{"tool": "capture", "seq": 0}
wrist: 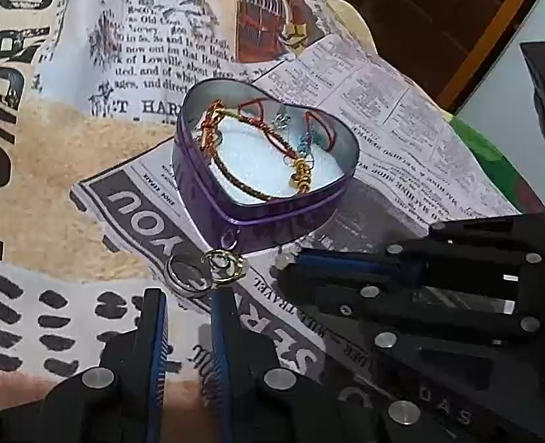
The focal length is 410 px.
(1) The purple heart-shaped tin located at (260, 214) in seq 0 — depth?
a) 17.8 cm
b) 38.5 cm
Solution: a)
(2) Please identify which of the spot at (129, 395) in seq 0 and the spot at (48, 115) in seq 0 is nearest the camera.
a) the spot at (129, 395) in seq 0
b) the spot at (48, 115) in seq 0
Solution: a)
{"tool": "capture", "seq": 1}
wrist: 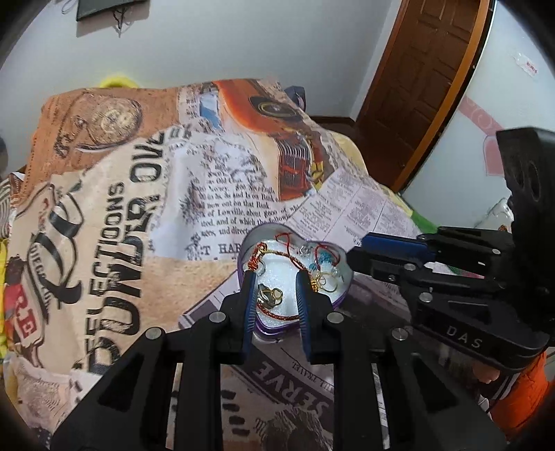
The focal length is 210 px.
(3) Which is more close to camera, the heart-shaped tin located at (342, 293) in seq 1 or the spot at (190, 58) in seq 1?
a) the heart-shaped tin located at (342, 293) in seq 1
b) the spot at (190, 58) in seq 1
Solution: a)
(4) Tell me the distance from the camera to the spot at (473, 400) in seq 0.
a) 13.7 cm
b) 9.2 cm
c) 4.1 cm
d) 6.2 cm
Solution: b)
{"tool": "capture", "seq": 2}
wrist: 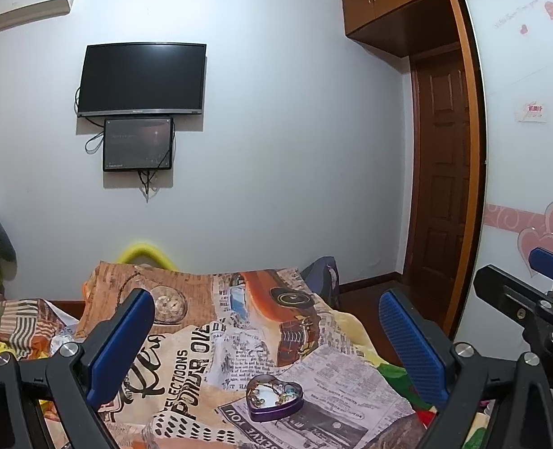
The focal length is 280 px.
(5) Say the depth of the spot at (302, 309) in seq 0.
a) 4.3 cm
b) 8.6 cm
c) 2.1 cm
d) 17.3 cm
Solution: d)
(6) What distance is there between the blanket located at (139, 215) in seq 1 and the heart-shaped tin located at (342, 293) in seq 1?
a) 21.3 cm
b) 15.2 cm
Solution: a)
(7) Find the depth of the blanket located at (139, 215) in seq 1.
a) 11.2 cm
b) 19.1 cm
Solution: b)
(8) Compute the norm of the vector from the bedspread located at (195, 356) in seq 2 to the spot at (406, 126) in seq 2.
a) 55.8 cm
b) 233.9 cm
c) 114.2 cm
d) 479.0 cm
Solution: b)
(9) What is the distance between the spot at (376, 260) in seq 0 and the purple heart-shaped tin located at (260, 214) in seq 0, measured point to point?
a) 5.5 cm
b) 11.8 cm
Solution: a)
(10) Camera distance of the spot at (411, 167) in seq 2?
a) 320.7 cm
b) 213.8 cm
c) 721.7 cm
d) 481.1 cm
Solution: b)
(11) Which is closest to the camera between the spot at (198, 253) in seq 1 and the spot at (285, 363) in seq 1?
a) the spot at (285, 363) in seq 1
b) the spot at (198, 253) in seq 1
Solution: a)
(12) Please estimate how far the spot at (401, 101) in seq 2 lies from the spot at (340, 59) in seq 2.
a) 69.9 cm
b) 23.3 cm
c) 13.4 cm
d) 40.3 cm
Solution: a)
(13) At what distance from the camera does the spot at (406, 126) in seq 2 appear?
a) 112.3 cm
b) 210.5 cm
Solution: b)
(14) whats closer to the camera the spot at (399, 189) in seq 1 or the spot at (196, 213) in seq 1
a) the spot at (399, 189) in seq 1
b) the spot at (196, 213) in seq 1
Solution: b)
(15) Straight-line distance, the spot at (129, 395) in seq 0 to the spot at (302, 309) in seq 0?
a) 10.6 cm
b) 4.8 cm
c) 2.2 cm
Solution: a)
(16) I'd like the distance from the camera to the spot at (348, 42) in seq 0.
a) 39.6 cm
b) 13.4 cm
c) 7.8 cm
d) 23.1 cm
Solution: a)
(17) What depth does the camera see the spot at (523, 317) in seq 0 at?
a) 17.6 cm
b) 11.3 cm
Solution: b)
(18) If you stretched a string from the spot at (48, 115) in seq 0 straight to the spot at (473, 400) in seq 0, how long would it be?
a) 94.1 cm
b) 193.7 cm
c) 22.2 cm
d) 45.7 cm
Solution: c)
